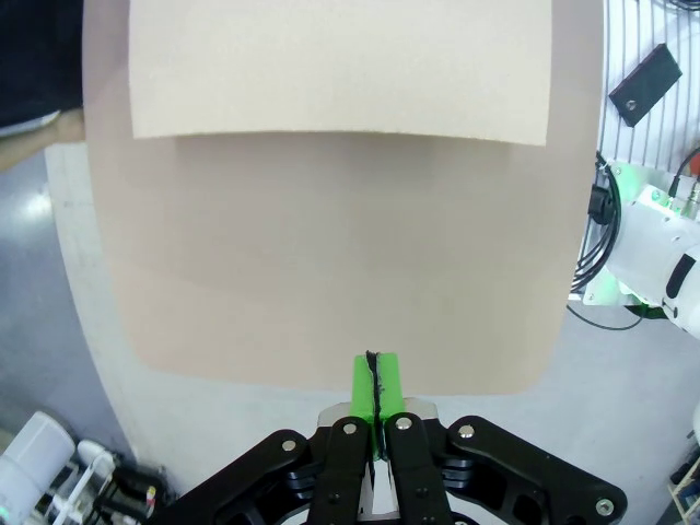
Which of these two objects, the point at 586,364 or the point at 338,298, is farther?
the point at 586,364

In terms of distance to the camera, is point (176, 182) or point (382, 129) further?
point (176, 182)

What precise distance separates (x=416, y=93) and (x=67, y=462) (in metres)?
3.02

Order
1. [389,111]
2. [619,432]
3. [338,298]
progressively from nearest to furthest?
[389,111], [338,298], [619,432]

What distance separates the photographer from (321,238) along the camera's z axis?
1.406ft

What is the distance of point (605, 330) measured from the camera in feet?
4.29

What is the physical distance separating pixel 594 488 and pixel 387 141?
0.36 meters

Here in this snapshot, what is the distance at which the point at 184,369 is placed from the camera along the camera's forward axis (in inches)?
20.78

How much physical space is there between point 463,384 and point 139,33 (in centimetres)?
53.4

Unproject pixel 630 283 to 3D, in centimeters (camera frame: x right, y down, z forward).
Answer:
(42.6, 2.6, 48.9)

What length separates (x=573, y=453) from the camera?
161.4 centimetres

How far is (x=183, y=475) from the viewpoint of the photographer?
2025 mm

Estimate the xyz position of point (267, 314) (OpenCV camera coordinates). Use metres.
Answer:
(-0.098, 0.058, 0.474)

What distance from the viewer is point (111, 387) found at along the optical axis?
5.895 ft

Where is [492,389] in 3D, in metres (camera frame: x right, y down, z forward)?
(0.198, 0.168, 0.497)

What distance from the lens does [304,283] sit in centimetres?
45.3

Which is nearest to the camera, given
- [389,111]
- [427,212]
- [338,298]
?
[389,111]

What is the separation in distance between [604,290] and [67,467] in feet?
10.79

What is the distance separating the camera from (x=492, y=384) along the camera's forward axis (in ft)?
1.62

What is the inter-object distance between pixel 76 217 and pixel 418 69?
1.70 m

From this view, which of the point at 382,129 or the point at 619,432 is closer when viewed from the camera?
the point at 382,129

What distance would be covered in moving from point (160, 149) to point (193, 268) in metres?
0.15

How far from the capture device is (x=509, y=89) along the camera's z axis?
251 millimetres
